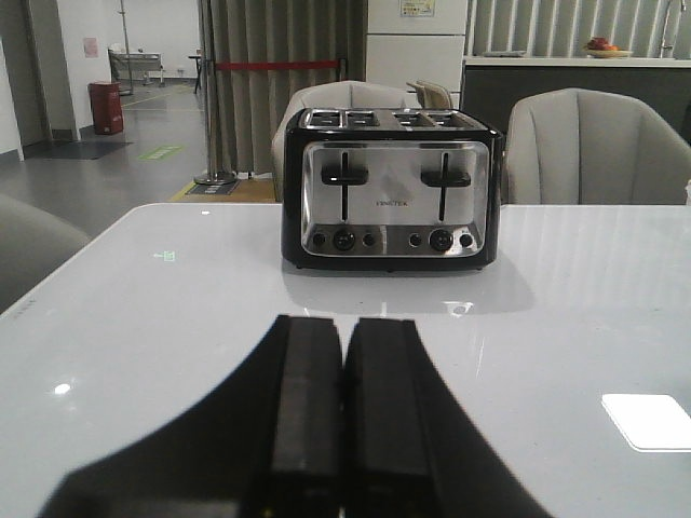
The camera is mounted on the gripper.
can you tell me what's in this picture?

a black and chrome toaster stands on a glossy white table with padded chairs behind it, and the dark gripper fingers show at the bottom.

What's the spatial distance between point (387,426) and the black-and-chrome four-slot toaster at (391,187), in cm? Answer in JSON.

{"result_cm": 54.0}

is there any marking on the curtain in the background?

yes, a red band runs across it.

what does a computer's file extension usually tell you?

it usually tells you what type of file it is, like .txt for plain text.

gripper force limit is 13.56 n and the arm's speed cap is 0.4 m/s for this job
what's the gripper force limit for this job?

the gripper force limit is 13.56 n.

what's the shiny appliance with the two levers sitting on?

a glossy white table

